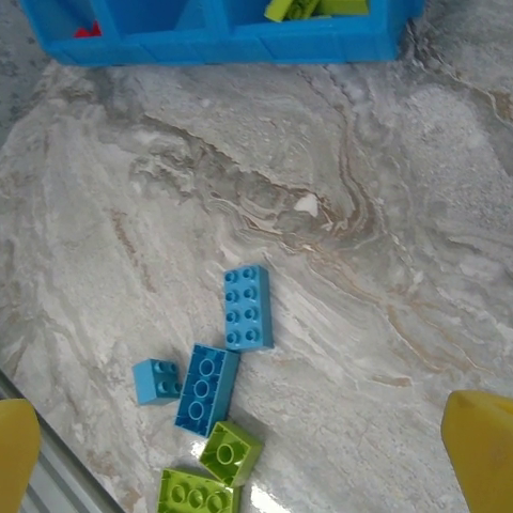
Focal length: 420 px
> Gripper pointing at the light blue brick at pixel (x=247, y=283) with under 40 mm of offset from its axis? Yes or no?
no
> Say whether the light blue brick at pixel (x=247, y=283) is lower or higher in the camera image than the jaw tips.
In the camera image, the light blue brick at pixel (x=247, y=283) appears higher than the jaw tips.
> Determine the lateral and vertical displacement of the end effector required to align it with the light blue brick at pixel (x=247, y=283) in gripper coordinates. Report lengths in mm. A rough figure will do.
The gripper should go 9 mm to the right and 86 mm down.
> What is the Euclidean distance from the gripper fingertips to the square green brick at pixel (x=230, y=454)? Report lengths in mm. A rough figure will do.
I estimate 229 mm.
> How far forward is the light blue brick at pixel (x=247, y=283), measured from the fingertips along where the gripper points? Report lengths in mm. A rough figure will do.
Looks like 216 mm.
